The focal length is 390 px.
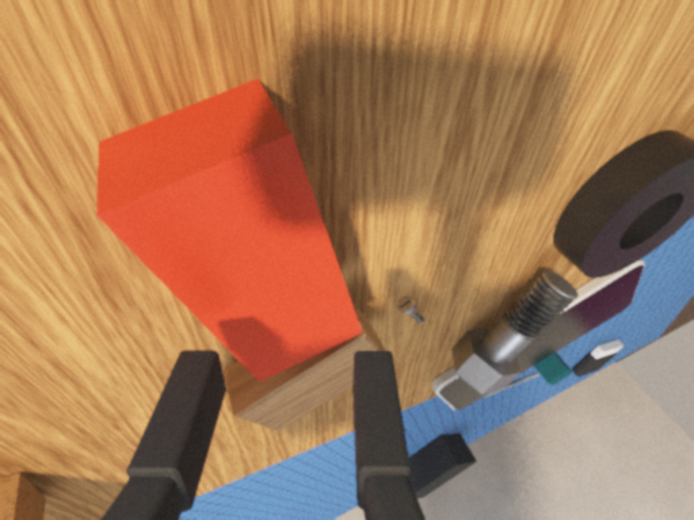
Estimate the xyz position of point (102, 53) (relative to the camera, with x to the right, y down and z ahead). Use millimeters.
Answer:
(-46, -39, 74)

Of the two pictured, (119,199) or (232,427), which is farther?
(232,427)

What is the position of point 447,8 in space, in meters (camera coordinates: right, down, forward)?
(0.024, -0.060, 0.094)

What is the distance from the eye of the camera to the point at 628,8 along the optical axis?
4.52 inches

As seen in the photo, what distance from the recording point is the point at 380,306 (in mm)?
174

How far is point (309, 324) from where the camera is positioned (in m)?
0.115

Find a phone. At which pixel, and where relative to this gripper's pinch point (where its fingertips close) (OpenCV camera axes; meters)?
(561, 332), offset (0.163, 0.026, 0.189)

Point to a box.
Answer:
[439, 462]

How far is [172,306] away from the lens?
4.93 inches

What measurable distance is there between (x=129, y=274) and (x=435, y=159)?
98 mm

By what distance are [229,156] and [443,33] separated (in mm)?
65

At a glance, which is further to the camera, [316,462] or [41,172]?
[316,462]

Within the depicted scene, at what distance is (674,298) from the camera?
0.367 m

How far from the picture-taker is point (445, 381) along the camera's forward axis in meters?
0.256

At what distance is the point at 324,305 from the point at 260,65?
62mm

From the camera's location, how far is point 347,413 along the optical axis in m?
0.245

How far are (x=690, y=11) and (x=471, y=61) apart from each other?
0.082m

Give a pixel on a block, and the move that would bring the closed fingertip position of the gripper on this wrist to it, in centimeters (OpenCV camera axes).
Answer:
[229,226], offset (-1.1, -3.1, -0.6)

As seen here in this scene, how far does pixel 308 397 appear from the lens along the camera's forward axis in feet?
0.513

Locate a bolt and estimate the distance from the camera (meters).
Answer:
(408, 308), 0.172 meters

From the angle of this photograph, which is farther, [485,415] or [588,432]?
[588,432]
